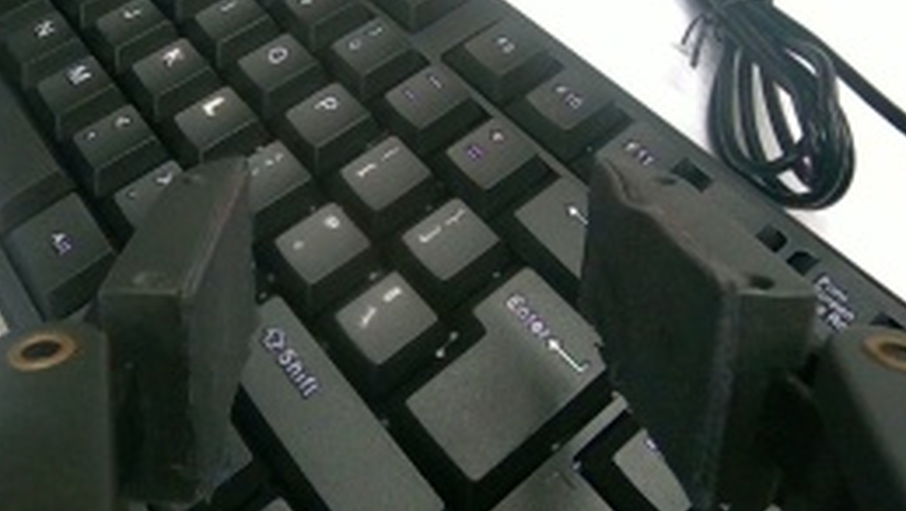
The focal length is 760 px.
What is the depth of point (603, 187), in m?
0.093
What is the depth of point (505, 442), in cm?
11.9
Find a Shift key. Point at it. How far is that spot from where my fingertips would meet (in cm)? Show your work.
Where the fingertips would meet: at (412, 218), depth ≈ 11.2 cm
Shift key: at (362, 495), depth ≈ 11.5 cm
Ahead = object depth - fingertip depth = 11.5 - 11.2 = 0.3 cm
Right of the fingertips ≈ -0.7 cm
Down from the fingertips ≈ 4.2 cm
Total distance = sqrt(ahead^2 + right^2 + down^2) = sqrt(0.3^2 + (-0.7)^2 + 4.2^2) = 4.3 cm
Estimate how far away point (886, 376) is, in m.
0.063
